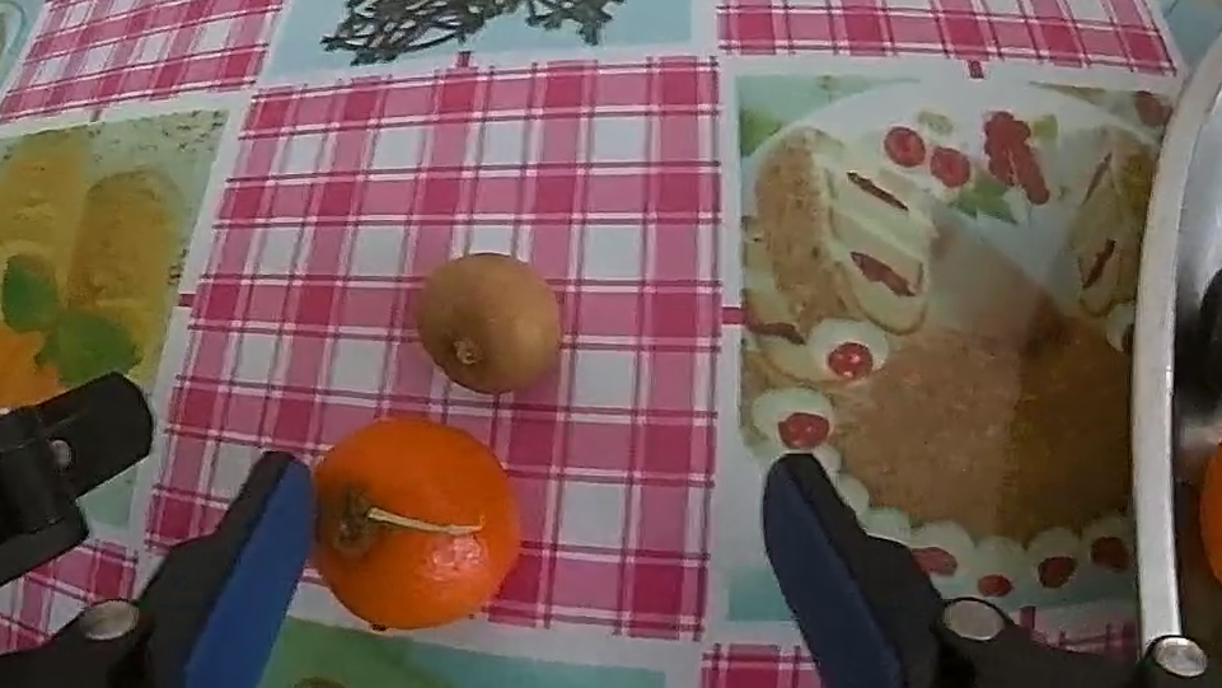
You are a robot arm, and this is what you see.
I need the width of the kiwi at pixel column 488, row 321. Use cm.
2.7 centimetres
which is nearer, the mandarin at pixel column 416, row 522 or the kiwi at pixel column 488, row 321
the mandarin
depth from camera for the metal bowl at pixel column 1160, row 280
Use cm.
9.8 centimetres
